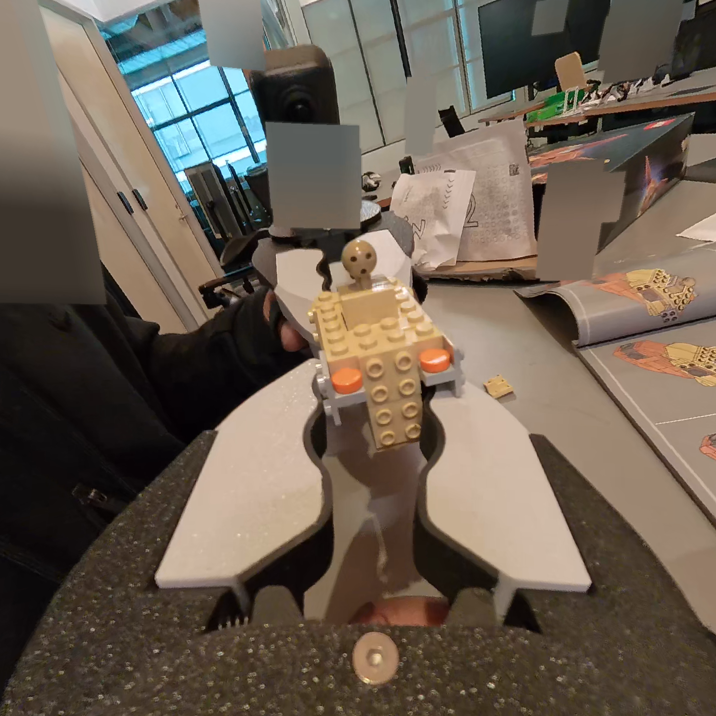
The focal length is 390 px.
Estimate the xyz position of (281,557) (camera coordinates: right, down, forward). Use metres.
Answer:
(-0.013, 0.034, 0.064)

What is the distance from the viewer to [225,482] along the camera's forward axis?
0.079 m

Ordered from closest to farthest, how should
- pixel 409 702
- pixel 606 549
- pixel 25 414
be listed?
1. pixel 409 702
2. pixel 606 549
3. pixel 25 414

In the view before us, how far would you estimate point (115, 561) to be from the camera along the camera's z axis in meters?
0.063

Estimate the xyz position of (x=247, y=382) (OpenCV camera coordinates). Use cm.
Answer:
(-9.5, 2.3, 34.0)

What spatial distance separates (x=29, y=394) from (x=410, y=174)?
516 millimetres

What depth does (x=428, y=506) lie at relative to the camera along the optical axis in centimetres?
7.2

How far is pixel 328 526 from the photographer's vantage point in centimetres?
7.2

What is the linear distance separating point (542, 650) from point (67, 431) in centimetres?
24.2

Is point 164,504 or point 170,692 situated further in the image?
point 164,504

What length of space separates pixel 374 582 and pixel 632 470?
0.468ft

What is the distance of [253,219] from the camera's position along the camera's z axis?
3.188 metres

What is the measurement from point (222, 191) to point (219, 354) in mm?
1656

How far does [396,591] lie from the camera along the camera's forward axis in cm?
17.3

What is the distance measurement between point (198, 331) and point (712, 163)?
0.723m

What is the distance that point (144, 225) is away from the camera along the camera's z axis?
3.134 metres

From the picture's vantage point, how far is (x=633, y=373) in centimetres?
24.0

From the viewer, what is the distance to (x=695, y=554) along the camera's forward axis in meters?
0.145

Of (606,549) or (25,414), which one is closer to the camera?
(606,549)

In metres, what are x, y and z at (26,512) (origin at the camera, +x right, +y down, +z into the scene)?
(-0.150, 0.070, 0.176)

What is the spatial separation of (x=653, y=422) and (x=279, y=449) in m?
0.215

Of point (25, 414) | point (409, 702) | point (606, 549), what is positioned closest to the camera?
point (409, 702)
